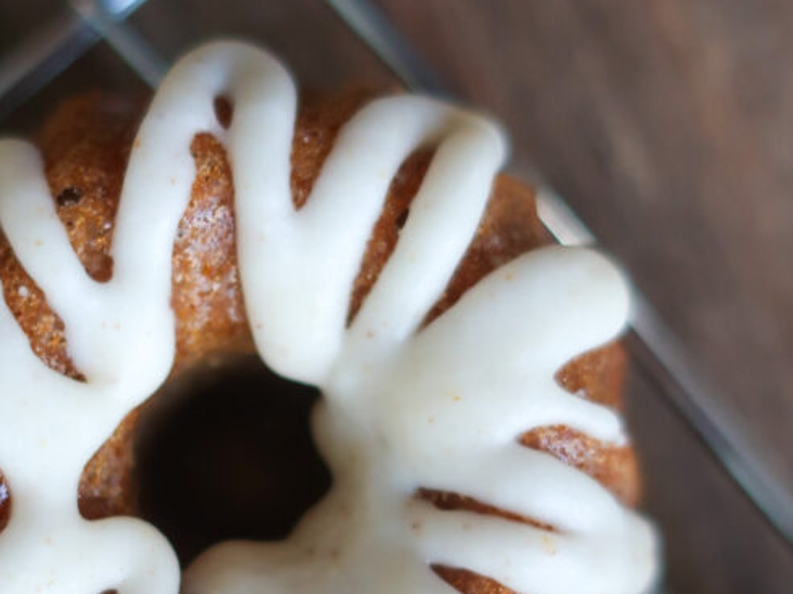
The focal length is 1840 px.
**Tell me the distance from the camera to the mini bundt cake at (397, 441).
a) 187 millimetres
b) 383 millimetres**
a

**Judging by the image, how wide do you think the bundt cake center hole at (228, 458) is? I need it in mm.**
22 millimetres

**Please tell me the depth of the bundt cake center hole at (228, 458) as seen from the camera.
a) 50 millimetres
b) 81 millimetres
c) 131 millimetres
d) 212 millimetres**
d

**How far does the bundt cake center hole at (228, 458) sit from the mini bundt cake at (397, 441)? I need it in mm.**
30 millimetres

